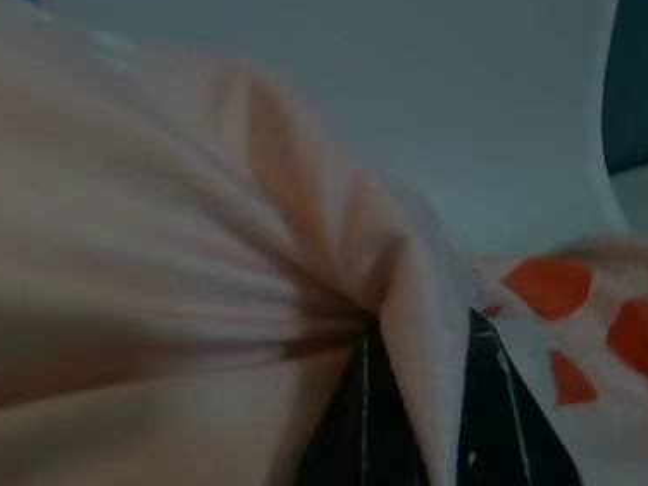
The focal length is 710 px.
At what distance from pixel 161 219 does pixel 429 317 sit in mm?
43

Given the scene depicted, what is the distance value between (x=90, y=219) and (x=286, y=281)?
29 millimetres

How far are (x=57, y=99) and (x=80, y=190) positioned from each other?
1.5 cm

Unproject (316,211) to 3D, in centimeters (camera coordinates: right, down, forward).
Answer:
(-0.1, -0.5, 10.3)

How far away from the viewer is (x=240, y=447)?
0.089 meters

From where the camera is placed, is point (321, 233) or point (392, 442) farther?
point (321, 233)

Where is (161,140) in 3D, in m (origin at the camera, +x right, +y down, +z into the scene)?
(-0.024, -0.015, 0.106)

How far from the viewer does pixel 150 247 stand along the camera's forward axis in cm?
9.9

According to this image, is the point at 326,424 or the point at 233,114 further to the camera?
the point at 233,114

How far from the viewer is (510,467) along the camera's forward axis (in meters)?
0.070

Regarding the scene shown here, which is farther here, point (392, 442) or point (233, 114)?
point (233, 114)

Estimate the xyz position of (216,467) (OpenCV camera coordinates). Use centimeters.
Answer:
(-1.3, 2.8, 8.7)

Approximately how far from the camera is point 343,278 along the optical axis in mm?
99

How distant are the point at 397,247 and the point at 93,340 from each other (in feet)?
0.134

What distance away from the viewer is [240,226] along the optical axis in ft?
0.349

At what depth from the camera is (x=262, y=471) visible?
0.085m

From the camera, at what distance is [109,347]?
93 mm

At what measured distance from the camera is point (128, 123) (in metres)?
0.105

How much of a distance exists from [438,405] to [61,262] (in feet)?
0.167

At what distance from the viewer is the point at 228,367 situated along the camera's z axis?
99 mm

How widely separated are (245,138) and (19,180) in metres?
0.035
